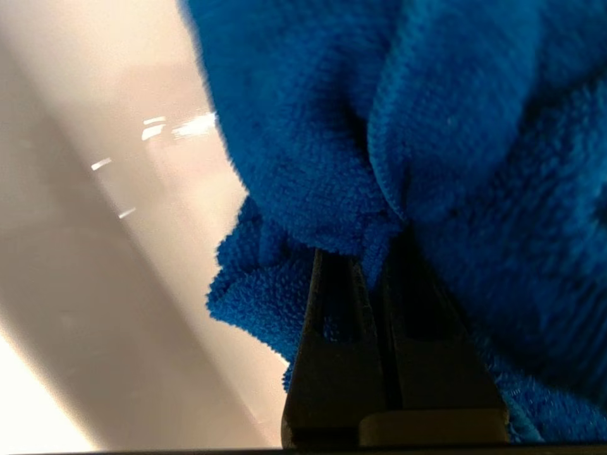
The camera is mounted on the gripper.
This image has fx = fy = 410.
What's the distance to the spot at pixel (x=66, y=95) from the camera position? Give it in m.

0.136 metres

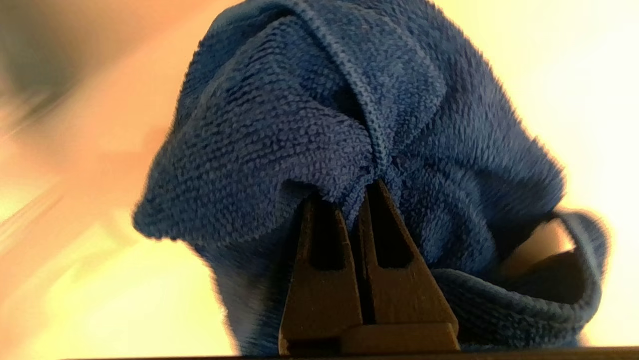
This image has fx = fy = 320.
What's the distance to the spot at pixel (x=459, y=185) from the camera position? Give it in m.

0.124 metres

